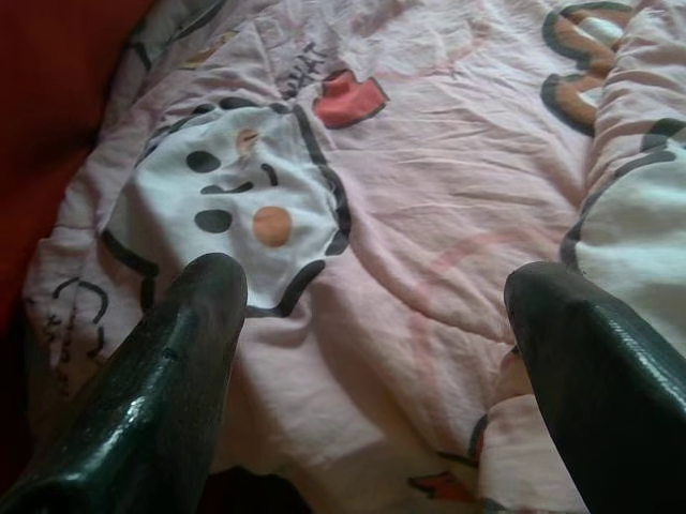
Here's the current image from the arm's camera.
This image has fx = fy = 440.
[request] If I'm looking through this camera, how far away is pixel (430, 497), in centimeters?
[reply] around 25 centimetres
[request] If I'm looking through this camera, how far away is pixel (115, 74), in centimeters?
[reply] around 47 centimetres
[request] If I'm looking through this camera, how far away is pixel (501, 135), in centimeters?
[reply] around 31 centimetres
